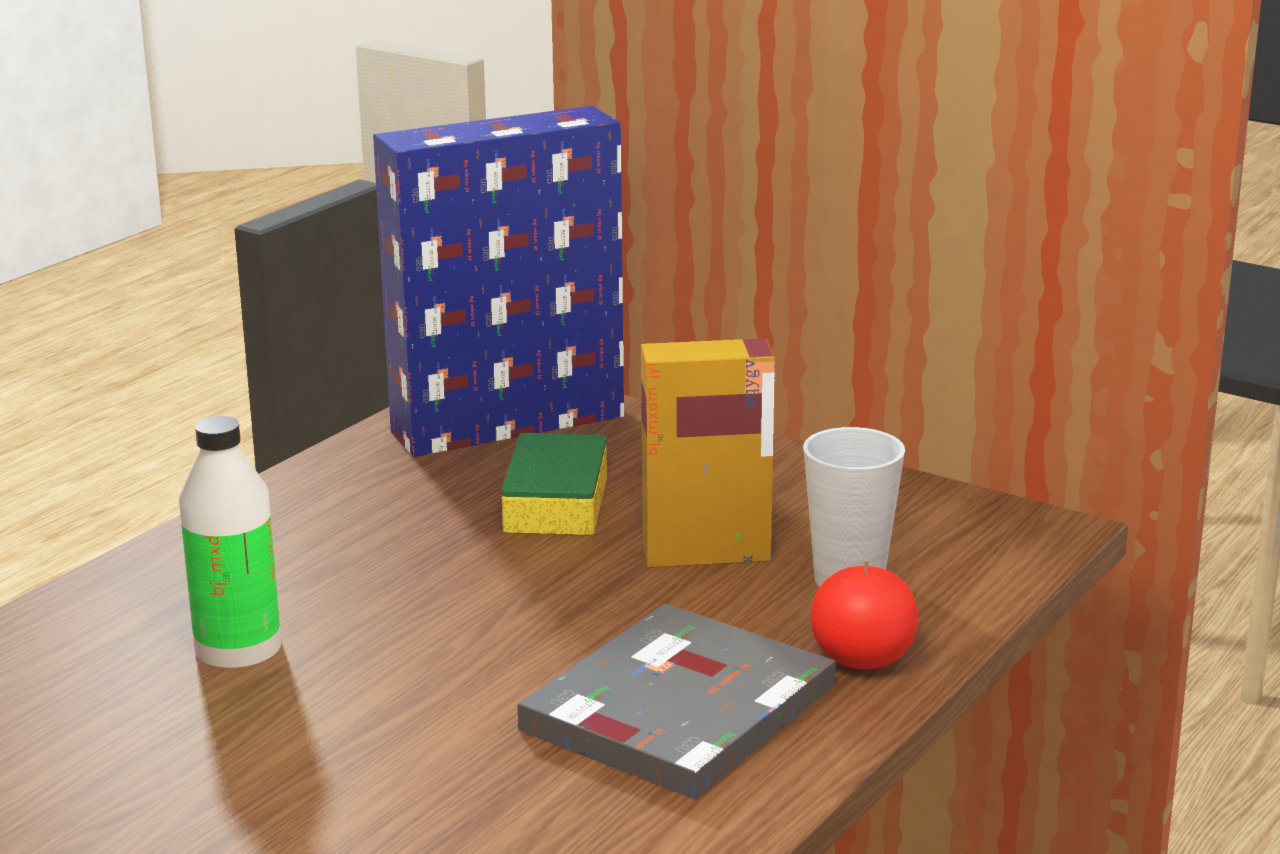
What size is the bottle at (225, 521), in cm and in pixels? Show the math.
Real size ≈ 18.1 cm
Edge pixels: (216, 416), (239, 666)
Size in the image = √((239 - 216)² + (666 - 416)²) = 251 px
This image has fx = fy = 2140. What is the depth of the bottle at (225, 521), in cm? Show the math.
Depth = focal length × real size / size in the image = 2140 × 18.1 / 251 = 154.3 cm
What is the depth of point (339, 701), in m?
1.471
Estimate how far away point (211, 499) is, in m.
1.466
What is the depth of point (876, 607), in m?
1.468
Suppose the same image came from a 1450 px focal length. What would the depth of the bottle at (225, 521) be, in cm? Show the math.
Depth = focal length × real size / size in the image = 1450 × 18.1 / 251 = 104.6 cm
